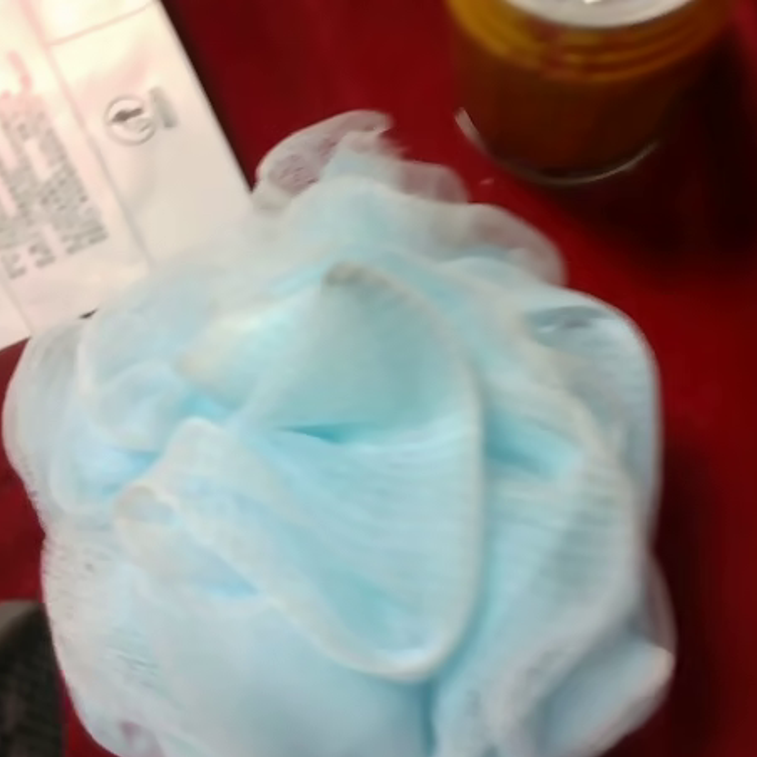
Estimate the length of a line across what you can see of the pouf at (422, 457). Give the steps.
True span ≈ 12.7 cm
Opposite edges: (25, 483), (659, 442)
Span in pixels = √((659 - 25)² + (483 - 442)²) = 635 px
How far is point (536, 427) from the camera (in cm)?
17.4
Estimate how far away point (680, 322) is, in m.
0.274
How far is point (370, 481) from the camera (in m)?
0.165
